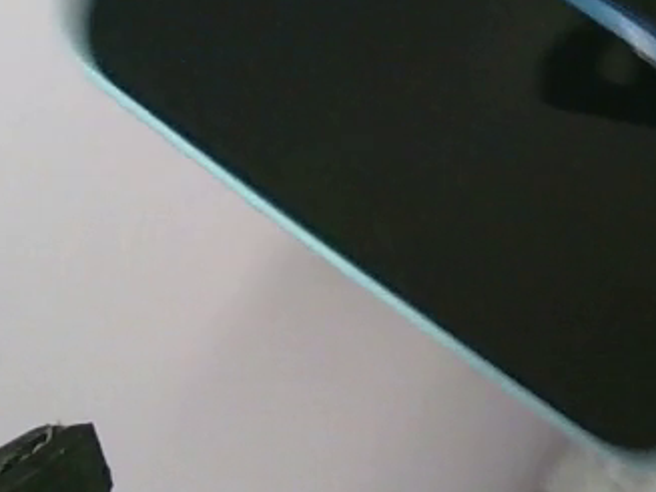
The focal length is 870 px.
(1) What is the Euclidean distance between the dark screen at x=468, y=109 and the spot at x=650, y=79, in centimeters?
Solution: 3.2 cm
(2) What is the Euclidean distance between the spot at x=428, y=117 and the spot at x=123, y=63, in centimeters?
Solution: 6.6 cm
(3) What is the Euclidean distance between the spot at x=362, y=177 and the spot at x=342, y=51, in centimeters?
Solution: 2.4 cm
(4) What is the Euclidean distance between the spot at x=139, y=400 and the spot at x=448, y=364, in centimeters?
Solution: 16.8 cm
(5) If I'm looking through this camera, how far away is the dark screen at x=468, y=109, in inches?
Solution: 5.8 in
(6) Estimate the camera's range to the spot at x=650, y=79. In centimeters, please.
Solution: 12.9 cm
